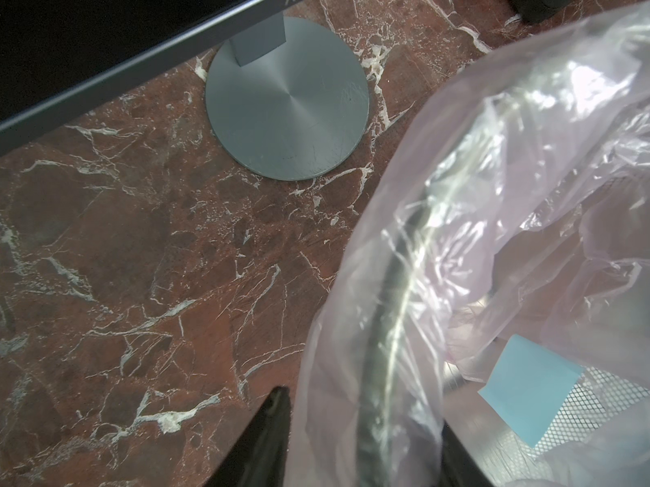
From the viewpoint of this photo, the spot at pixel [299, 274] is 33.1 cm away.
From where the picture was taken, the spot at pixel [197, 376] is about 31.7 cm away.
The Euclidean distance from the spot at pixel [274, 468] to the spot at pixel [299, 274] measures 25.4 cm.
